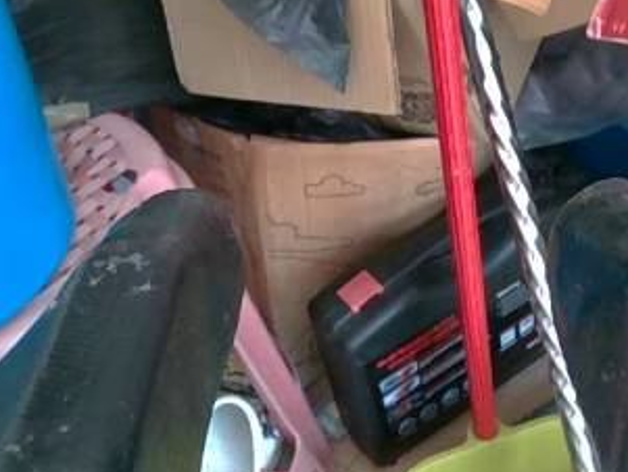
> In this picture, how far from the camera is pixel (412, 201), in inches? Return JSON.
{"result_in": 34.2}
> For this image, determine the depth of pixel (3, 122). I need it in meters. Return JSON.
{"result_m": 0.537}
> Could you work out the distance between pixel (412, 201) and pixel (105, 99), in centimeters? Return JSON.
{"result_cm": 31.7}
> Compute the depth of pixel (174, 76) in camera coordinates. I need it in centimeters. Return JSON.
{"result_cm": 80.7}
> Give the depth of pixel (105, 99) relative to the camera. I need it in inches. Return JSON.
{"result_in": 30.2}
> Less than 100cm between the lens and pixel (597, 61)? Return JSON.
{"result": true}
